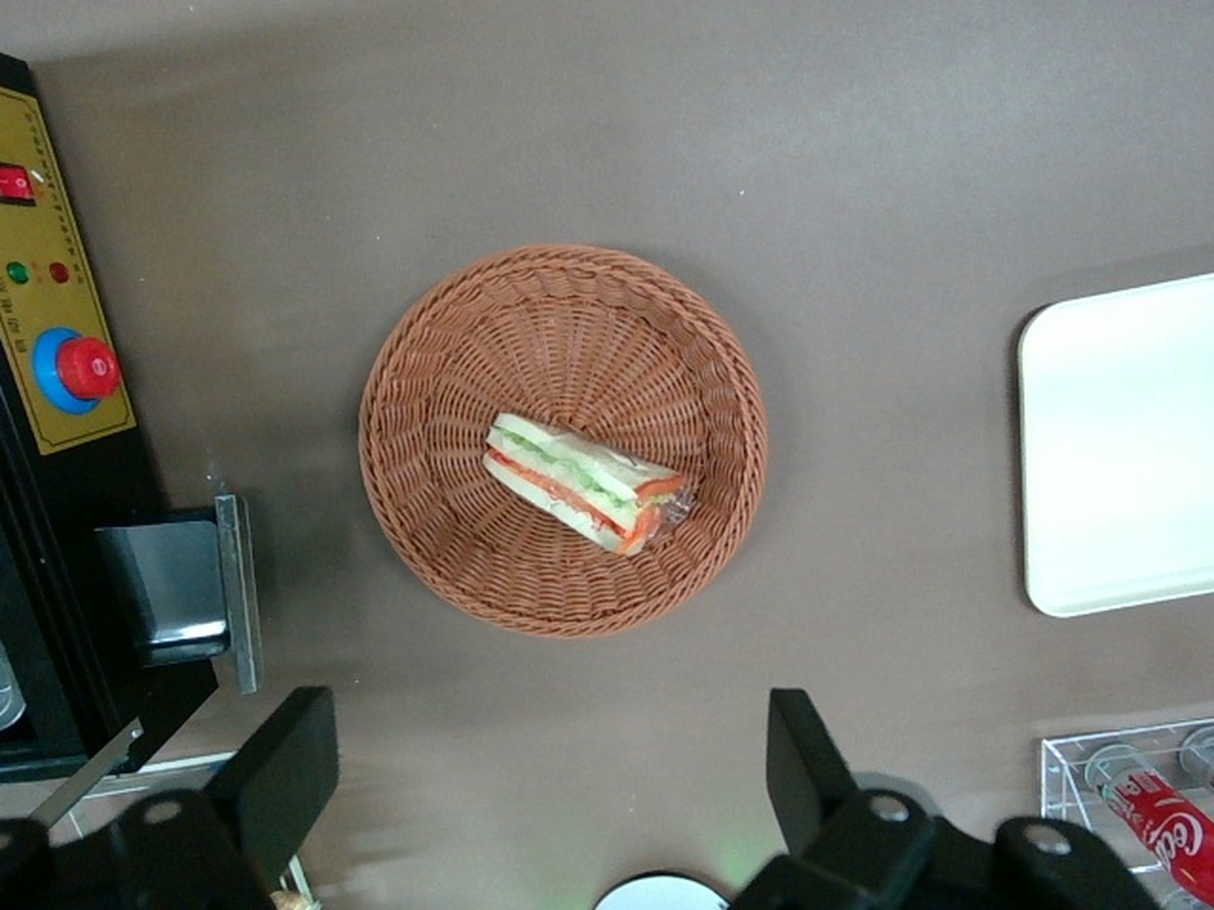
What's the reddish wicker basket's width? My estimate is 294 mm.
